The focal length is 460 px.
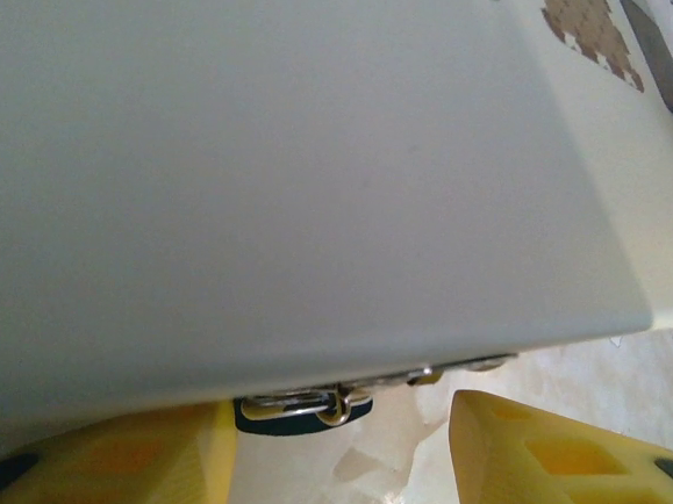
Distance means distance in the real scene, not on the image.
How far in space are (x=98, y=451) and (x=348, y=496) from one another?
7.0 cm

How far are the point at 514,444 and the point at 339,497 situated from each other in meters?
0.06

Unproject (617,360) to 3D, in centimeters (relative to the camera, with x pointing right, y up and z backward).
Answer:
(13.9, -5.4, -22.4)

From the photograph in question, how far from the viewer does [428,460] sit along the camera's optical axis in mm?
136

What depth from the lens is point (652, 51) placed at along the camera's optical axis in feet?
0.38

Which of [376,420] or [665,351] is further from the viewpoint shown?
[665,351]

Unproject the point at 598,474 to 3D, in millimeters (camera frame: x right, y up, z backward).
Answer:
(36, -30, -62)

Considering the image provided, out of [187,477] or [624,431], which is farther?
[624,431]

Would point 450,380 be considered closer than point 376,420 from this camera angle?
No

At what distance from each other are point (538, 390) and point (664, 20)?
593 mm

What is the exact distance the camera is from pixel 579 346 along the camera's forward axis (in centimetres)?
20.8

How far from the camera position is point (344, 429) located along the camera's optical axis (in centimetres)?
12.4

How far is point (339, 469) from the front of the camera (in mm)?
119

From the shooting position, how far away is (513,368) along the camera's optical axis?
175 millimetres

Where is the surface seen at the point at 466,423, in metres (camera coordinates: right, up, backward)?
(0.024, -0.031, -0.084)

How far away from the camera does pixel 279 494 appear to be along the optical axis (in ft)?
0.35

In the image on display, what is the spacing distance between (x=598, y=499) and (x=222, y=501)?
0.06 metres

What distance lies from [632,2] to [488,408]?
0.11 metres

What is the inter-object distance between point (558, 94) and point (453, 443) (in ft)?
0.22

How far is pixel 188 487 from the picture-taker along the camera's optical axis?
68 millimetres

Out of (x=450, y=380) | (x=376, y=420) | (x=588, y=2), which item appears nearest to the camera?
(x=588, y=2)

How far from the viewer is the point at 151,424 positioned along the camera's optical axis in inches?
2.95

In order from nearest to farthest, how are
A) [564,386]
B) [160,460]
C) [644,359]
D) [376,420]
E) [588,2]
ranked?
[160,460] → [588,2] → [376,420] → [564,386] → [644,359]
